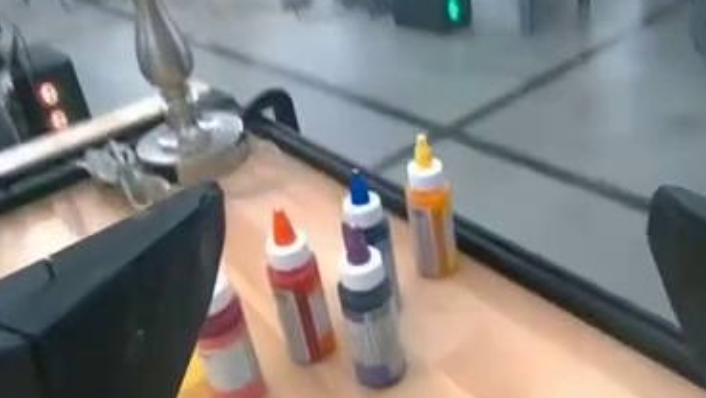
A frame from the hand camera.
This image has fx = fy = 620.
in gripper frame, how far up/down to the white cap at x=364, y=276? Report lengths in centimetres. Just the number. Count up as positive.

-16.6

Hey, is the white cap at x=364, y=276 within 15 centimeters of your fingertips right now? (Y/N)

N

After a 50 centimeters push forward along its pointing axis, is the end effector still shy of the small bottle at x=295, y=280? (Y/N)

N

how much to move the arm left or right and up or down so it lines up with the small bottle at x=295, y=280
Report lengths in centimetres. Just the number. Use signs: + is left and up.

(6.7, -18.8)

